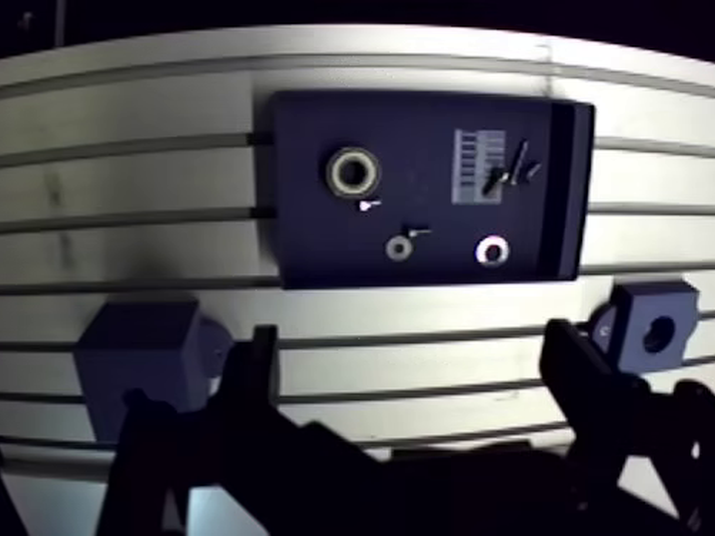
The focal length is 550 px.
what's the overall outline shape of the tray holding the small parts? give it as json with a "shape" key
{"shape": "rectangle"}
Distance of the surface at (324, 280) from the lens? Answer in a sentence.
The estimated depth of the surface at (324, 280) from the camera is 36.9 centimetres.
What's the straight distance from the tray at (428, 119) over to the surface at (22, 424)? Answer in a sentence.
A straight line from the tray at (428, 119) to the surface at (22, 424) would be 41.7 centimetres long.
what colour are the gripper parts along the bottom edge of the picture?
they're black.
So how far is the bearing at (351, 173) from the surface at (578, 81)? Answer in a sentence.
The distance from the bearing at (351, 173) to the surface at (578, 81) is 17.6 centimetres.
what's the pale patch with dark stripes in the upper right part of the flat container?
it looks like a label with a barcode-like pattern on it.
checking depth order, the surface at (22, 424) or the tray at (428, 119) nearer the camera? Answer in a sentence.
Between the surface at (22, 424) and the tray at (428, 119), the one more in the foreground is the tray at (428, 119).
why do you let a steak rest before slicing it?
so it keeps more of its juices
